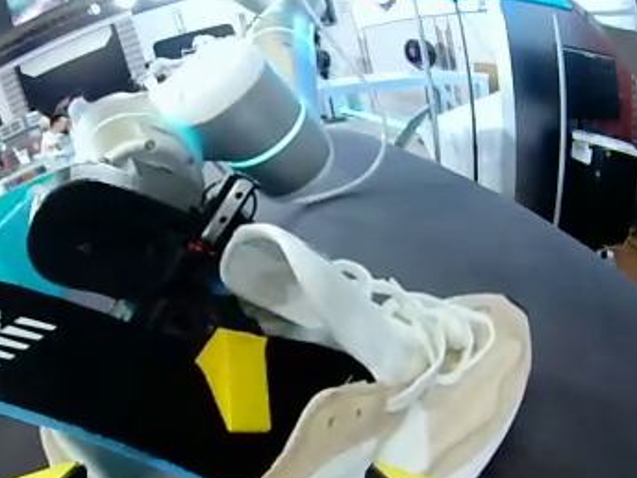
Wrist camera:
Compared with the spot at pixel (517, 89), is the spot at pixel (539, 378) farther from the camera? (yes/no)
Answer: No
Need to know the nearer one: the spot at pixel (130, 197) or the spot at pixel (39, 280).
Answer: The spot at pixel (130, 197)
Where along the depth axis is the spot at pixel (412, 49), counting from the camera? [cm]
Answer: 348.3 cm
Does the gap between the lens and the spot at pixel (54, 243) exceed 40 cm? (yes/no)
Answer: No
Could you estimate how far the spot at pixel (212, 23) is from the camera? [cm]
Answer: 547.9 cm
